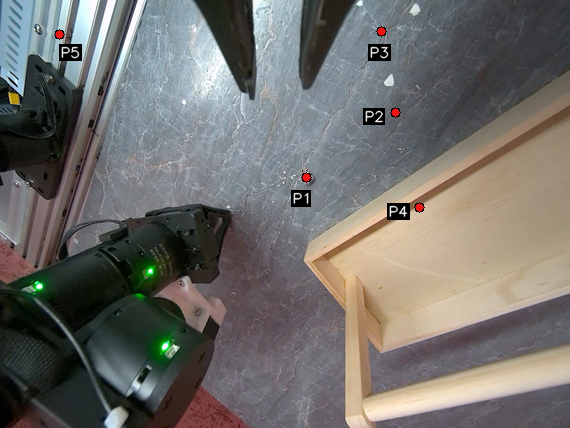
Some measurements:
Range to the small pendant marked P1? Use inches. 10.8
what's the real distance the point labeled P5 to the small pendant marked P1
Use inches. 13.1
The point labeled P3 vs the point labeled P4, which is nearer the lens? point labeled P3
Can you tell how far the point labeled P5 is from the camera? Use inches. 10.8
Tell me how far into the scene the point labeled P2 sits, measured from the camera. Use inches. 9.0
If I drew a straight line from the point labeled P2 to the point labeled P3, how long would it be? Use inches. 2.5
